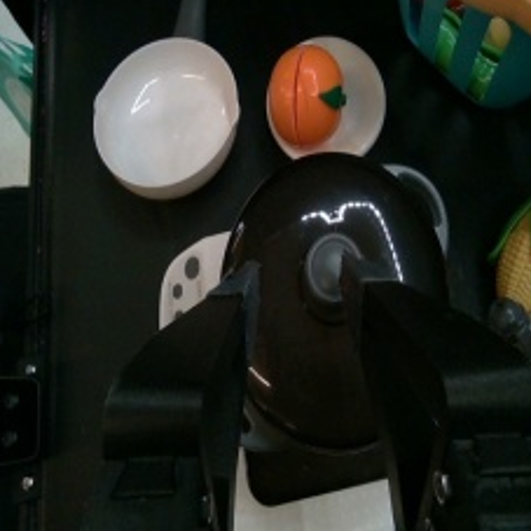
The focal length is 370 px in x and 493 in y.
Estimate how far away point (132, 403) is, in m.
0.072
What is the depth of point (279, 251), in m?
0.186
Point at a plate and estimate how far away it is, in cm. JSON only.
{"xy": [363, 111], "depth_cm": 31.5}
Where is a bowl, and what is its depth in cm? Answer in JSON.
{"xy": [167, 115], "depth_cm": 33.0}
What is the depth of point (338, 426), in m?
0.167
